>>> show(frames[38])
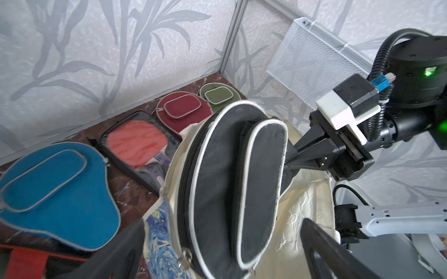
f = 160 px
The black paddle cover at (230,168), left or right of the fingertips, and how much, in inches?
right by 0.3

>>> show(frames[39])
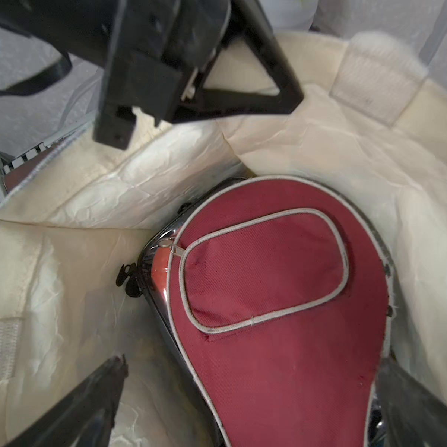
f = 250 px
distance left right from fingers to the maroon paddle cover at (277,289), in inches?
right by 1.0

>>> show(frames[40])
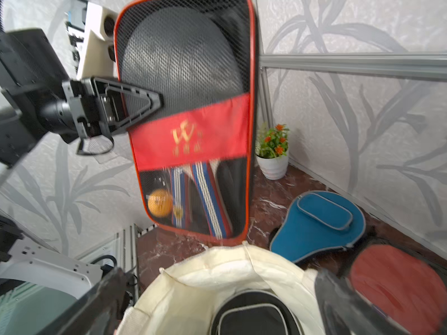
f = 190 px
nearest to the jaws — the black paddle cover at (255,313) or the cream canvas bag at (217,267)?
cream canvas bag

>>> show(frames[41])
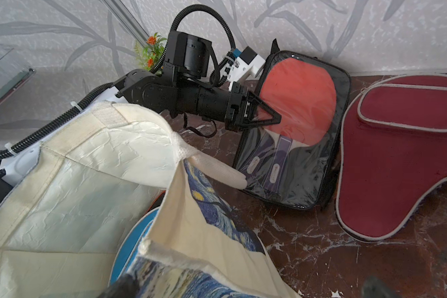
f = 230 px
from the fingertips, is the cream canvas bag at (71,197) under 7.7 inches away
No.

